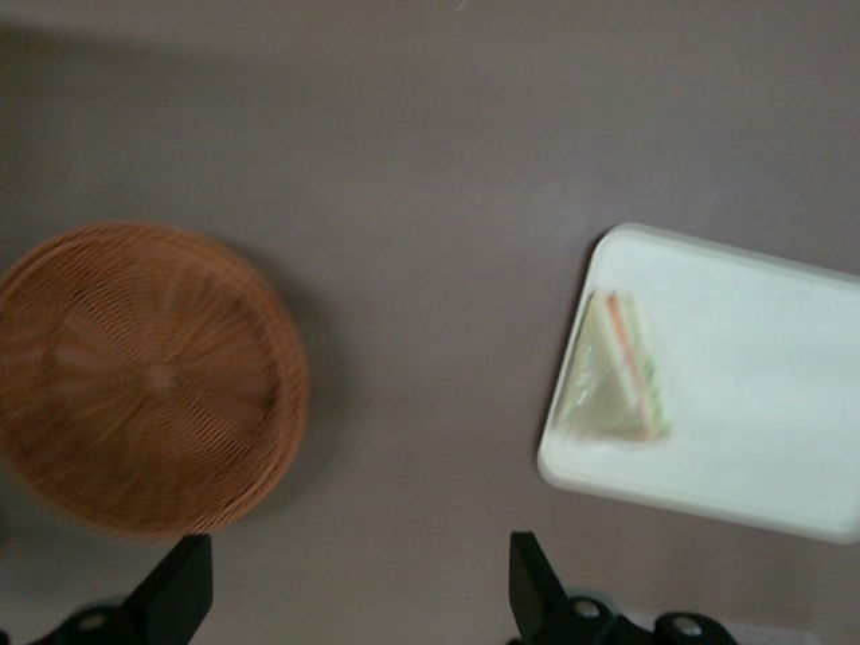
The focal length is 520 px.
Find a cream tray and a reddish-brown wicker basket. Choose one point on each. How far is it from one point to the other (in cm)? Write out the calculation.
Cream tray: at (766, 390), depth ≈ 53.1 cm
Reddish-brown wicker basket: at (149, 378), depth ≈ 49.9 cm
Offset across the image ≈ 61.5 cm
Depth offset = 53.1 − 49.9 = 3.2 cm
Distance = √(offset across the image² + depth offset²) = √(61.5² + 3.2²) = 61.6 cm
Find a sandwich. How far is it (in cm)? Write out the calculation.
Position in the image: (618, 370)
Edges: (612, 292), (612, 440)
Size in pixels = 440 − 292 = 148 px
Real size ≈ 15.1 cm
Distance from the camera = focal length × real size / size in pixels = 520 × 15.1 / 148 = 53.1 cm
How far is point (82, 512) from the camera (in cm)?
47.5
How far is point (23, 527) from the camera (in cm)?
52.2
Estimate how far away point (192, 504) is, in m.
0.489
